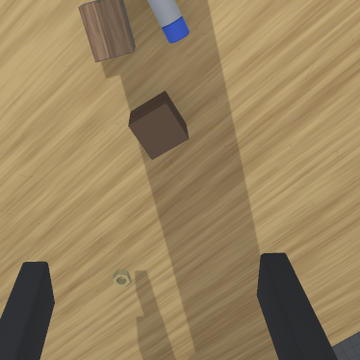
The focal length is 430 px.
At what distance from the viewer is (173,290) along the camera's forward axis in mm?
373

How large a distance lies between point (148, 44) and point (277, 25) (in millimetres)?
83

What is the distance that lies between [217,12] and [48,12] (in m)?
0.11

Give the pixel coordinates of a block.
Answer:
[158,125]

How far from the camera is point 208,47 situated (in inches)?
10.96

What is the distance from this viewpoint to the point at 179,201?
33.2cm

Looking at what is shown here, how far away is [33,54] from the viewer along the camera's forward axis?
274mm

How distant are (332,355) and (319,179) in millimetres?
229

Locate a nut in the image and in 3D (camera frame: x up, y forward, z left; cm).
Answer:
[121, 274], at (-7.9, 35.4, 4.9)

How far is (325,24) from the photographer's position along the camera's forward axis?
0.906 feet

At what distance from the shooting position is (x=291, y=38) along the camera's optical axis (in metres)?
0.28

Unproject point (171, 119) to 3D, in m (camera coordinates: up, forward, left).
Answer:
(0.038, 0.270, 0.005)

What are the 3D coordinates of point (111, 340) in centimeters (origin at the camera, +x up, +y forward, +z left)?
(-14.9, 39.8, 6.5)

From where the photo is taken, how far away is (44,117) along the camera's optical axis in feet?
0.97

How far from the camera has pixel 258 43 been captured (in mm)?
279
